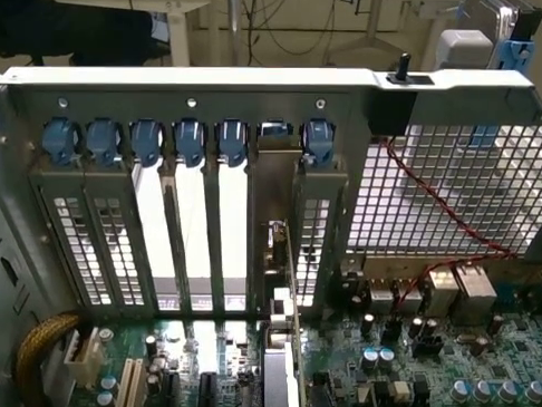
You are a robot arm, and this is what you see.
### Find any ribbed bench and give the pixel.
can't see any ribbed bench

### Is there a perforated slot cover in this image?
yep

